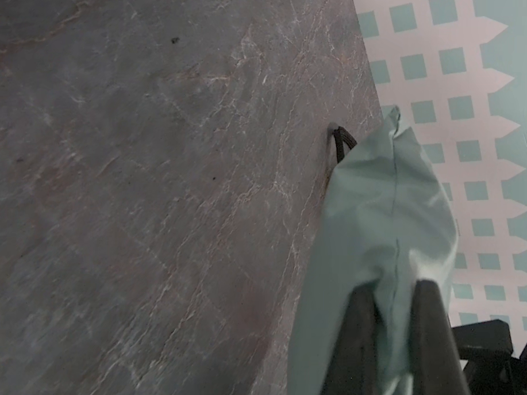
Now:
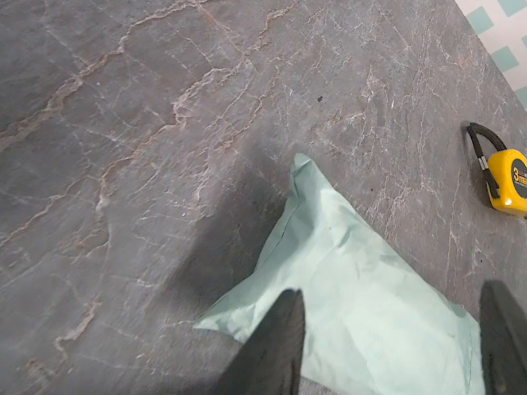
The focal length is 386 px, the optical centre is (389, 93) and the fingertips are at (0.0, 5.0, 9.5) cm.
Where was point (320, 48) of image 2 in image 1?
out of view
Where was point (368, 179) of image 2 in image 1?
[212, 163]
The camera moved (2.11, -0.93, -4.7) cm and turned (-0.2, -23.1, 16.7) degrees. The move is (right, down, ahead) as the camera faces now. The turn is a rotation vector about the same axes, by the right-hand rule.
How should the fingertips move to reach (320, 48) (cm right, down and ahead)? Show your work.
Same point in image 1: out of view, so can't triangulate
Depth by eye ≈ 28.3 cm
Right of the camera ≈ -5.0 cm
Down from the camera ≈ -3.1 cm
From the fingertips = (right, down, depth) − fingertips = (-5.0, -3.1, 28.3) − (0.0, 5.0, 9.5) = (-5.0, -8.1, 18.8) cm
Is that point where the fingertips would close? no
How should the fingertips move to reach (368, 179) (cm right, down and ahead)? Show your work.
Same point in image 1: (212, 163)
Lens distortion: small
Corrected for the turn = (212, 163) rotated by (0.2, 23.1, -16.7) degrees = (401, 178)
Shift in x = 401 − 368 = 33 px
Pixels from centre = 401 − 389 = 12 px
Depth = (focal length × move right − pixels from centre × move ahead) / shift = (386 × 2.11 − 12 × (-4.7)) / 33 = (814.46 − (-56.4)) / 33 = 870.86 / 33 = 26.4 cm
Right of the camera ≈ -1.4 cm
Down from the camera ≈ 5.5 cm
From the fingertips = (right, down, depth) − fingertips = (-1.4, 5.5, 26.4) − (0.0, 5.0, 9.5) = (-1.4, 0.5, 16.9) cm
Is that point where the fingertips would close? no
